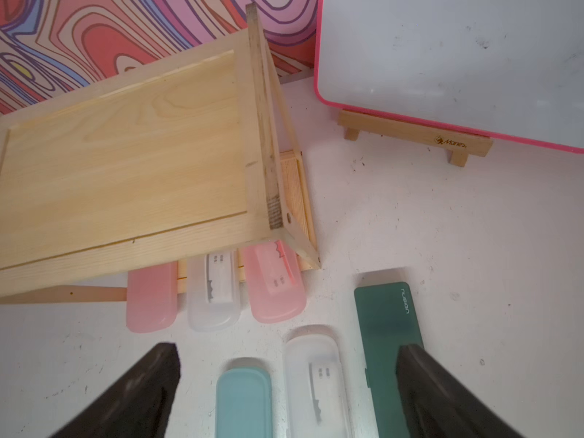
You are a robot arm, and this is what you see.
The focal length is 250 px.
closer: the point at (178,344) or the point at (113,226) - The point at (113,226).
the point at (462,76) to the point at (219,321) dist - 41 cm.
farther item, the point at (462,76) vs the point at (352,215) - The point at (352,215).
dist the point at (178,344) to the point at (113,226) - 26 cm.
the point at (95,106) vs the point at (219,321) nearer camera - The point at (95,106).
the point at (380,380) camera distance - 29 cm.
